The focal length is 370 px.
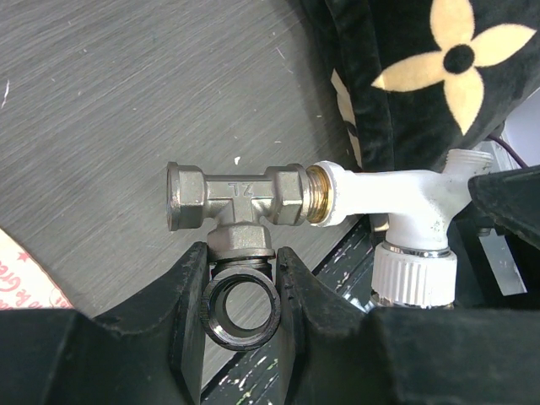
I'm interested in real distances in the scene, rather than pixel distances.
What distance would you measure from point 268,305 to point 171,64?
0.313 m

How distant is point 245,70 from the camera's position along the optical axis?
443 mm

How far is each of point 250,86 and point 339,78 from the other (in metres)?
0.118

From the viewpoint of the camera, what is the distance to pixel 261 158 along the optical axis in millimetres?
461

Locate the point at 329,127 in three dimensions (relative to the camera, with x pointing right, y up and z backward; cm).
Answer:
(8.3, 10.5, -52.1)

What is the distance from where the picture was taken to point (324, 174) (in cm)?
14.7

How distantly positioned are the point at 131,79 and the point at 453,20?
0.348 m

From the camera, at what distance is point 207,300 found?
115 millimetres

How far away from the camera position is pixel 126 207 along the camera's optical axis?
0.371 metres

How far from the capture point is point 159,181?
39.0 centimetres

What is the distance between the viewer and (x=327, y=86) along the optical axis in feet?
1.694

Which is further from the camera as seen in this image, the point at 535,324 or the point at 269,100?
the point at 269,100

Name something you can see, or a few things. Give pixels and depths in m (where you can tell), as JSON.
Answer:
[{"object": "black ring", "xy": [241, 306]}, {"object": "grey metal T-shaped fitting", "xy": [230, 197], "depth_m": 0.133}, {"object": "white plastic tap", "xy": [395, 198], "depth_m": 0.162}, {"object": "dark grey wood-grain table", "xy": [57, 110], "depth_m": 0.332}]

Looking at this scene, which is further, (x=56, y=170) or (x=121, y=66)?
(x=121, y=66)

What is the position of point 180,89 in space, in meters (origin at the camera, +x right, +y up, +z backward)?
(-0.100, 0.125, -0.398)

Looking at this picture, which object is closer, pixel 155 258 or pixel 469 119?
pixel 155 258

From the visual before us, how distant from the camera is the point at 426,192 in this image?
16.8cm

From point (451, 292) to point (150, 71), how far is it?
346 mm
